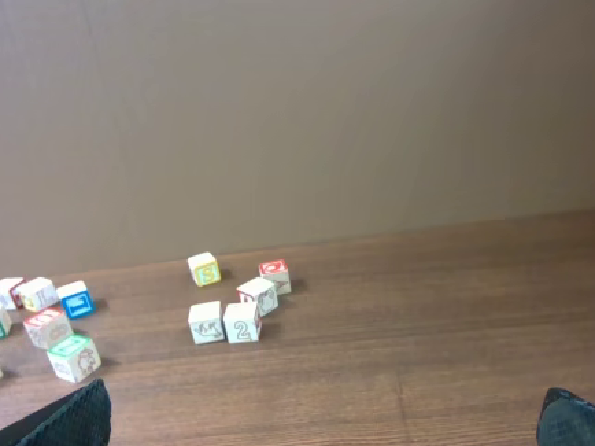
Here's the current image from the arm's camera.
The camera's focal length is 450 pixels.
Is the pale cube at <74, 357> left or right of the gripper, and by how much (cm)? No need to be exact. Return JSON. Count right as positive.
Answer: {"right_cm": -23}
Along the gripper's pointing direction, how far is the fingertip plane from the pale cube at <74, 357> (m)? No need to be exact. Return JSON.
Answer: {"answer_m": 0.25}
